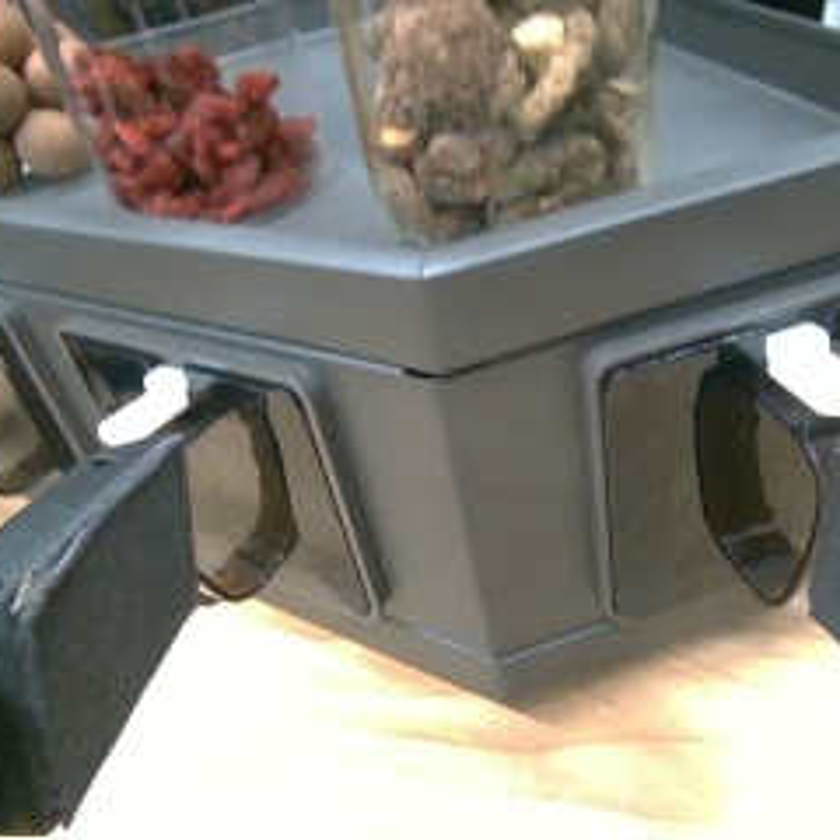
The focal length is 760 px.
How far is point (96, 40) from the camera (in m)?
0.173
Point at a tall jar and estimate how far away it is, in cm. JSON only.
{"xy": [502, 85], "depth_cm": 13.7}
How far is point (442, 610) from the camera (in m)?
0.191
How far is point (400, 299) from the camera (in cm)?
12.9
